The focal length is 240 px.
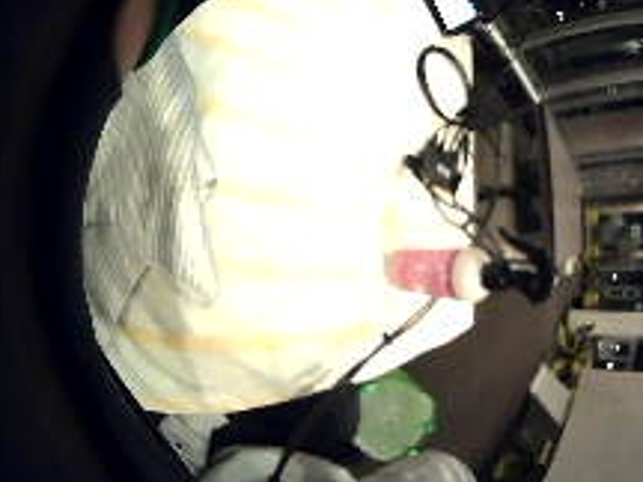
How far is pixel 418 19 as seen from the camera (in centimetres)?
28.3

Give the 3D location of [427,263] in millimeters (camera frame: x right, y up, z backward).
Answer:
(103, -24, -227)

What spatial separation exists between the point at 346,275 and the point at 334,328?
64 mm

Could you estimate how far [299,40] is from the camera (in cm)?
22.6

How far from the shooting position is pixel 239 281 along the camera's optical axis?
235 millimetres

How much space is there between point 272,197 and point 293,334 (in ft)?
0.45

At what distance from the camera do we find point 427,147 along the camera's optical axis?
296mm

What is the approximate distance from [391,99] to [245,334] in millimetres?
327

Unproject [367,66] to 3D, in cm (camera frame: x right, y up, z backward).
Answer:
(3.8, 22.2, -26.3)

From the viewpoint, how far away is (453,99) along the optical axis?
1.084ft

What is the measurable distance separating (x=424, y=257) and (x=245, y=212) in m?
0.18

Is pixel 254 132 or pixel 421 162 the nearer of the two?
pixel 254 132

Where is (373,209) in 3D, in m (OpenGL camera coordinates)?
(0.062, 0.037, -0.287)

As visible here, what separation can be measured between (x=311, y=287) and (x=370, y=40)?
0.32 meters

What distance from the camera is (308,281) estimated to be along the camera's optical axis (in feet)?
0.86

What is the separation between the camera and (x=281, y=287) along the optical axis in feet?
0.83

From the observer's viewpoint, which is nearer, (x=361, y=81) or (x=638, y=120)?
(x=361, y=81)

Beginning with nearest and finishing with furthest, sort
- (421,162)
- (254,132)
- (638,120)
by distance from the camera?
(254,132), (421,162), (638,120)

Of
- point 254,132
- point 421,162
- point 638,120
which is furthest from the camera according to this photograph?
point 638,120

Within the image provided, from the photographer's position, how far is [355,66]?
10.15 inches

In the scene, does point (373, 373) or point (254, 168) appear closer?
point (254, 168)

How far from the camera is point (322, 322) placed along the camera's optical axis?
0.27 metres
